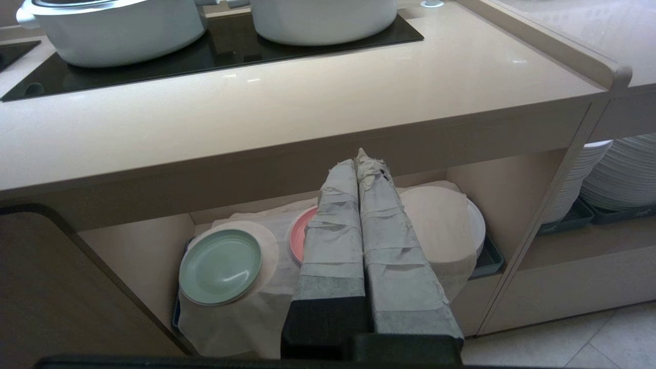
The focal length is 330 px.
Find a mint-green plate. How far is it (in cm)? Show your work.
Pixel: (222, 260)
Endpoints: (180, 267), (260, 267)
Size in pixels = 260 - 180 = 80 px
Real size: about 18.5 cm
Depth = focal length * real size / size in pixels = 330 * 18.5 / 80 = 76.3 cm
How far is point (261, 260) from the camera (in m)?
0.745
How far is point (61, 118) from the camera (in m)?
0.515
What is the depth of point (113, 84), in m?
0.590
